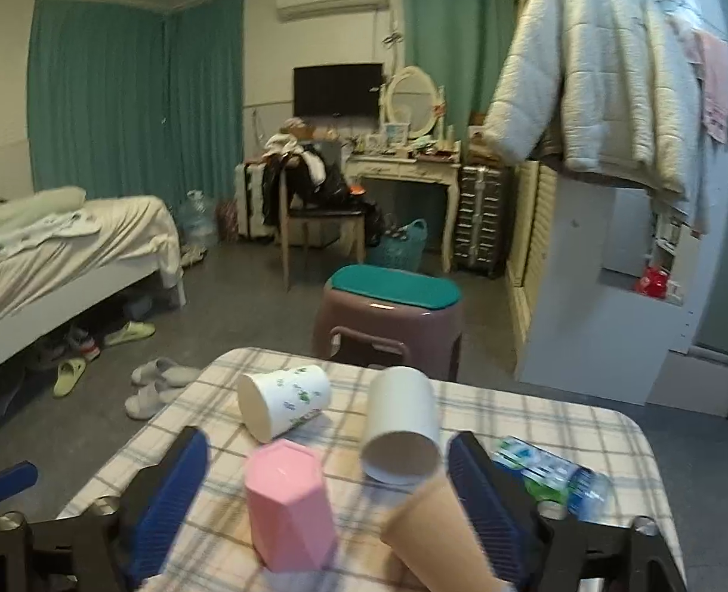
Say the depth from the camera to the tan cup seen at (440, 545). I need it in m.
0.184 m
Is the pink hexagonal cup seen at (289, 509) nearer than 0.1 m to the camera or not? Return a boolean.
False
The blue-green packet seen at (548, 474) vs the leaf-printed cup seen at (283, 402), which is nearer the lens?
The blue-green packet
